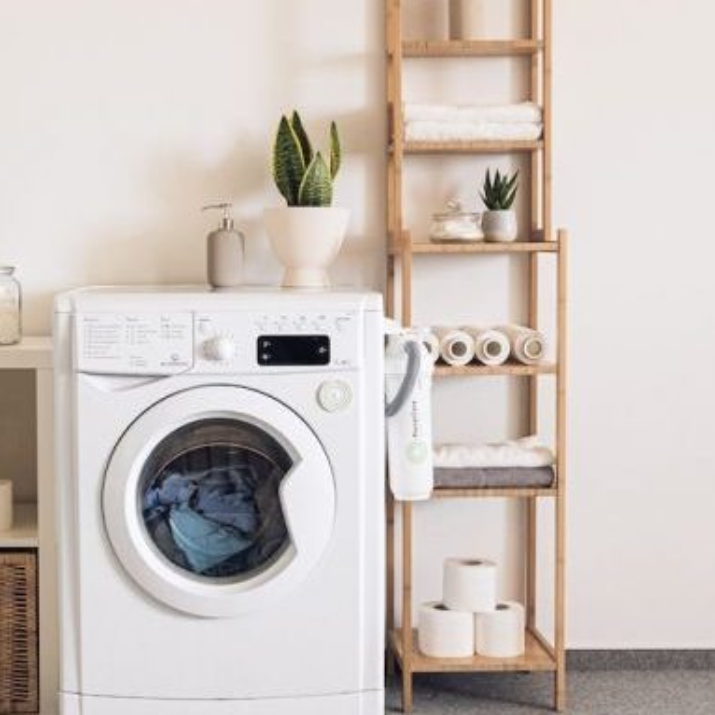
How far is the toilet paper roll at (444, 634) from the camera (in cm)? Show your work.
Edges: (415, 630), (474, 630)
Physical span ≈ 12.2 cm
Span in the image = 474 - 415 = 59 px
Focal length ≈ 1450 px
Depth = focal length · physical span / span in the image = 1450 · 12.2 / 59 = 299.8 cm
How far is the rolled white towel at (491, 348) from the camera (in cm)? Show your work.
Edges: (465, 327), (507, 361)
Physical span ≈ 11.2 cm
Span in the image = √((507 - 465)² + (361 - 327)²) = 54 px
Depth = focal length · physical span / span in the image = 1450 · 11.2 / 54 = 300.7 cm
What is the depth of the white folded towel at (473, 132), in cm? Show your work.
Edges: (406, 132), (541, 132)
Physical span ≈ 28.0 cm
Span in the image = 541 - 406 = 135 px
Depth = focal length · physical span / span in the image = 1450 · 28.0 / 135 = 300.7 cm
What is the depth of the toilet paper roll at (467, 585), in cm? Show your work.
Edges: (443, 584), (500, 584)
Physical span ≈ 12.0 cm
Span in the image = 500 - 443 = 57 px
Depth = focal length · physical span / span in the image = 1450 · 12.0 / 57 = 305.3 cm
